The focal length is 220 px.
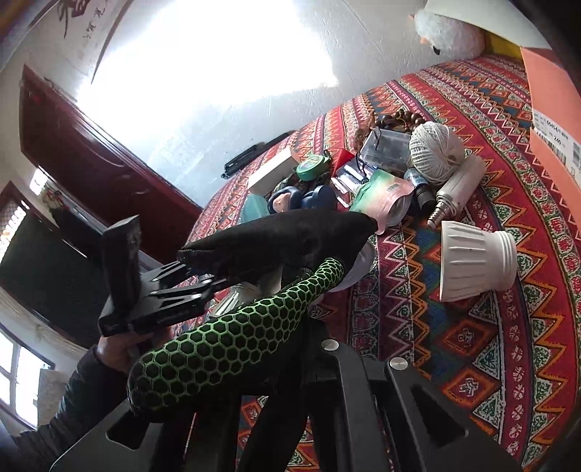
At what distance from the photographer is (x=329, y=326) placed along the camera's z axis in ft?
0.67

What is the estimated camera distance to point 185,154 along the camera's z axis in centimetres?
80.3

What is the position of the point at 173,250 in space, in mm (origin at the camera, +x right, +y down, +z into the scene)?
(-873, 24, 1589)

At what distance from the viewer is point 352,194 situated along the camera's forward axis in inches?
11.22

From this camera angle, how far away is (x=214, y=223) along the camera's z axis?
0.58 metres

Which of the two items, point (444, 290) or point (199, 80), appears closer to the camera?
point (444, 290)

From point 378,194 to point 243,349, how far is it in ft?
0.72

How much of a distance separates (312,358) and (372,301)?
0.13 meters

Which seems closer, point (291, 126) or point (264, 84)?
point (264, 84)

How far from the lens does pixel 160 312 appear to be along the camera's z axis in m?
0.17

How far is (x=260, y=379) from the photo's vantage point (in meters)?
0.07

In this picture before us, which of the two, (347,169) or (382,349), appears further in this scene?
(347,169)

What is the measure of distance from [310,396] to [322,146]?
1.448 feet

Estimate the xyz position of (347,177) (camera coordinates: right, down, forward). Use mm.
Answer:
(89, -101, 303)

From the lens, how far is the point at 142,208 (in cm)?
132.1

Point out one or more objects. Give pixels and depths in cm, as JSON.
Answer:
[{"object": "white ribbed pot", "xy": [476, 261], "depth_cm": 10.5}]

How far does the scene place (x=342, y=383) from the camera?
6.1 centimetres

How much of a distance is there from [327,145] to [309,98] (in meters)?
0.29
